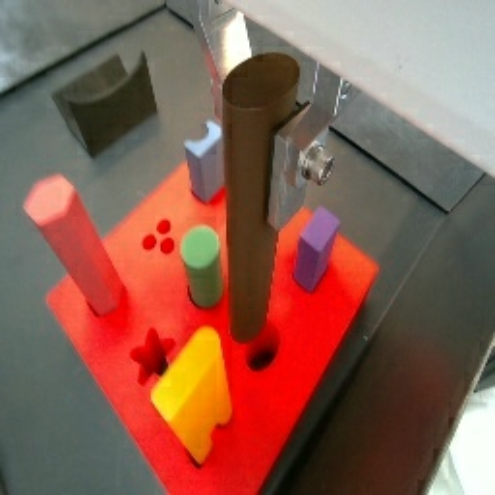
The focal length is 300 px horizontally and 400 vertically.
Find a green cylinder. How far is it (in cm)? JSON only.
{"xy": [203, 267], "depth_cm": 23.9}
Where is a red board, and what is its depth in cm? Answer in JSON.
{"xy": [116, 345], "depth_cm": 26.4}
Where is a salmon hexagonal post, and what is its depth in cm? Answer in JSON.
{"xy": [74, 244], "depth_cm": 21.9}
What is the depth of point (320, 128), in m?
0.110
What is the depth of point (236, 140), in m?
0.122
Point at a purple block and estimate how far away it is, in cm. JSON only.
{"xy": [316, 248], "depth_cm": 24.2}
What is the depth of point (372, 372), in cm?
25.3
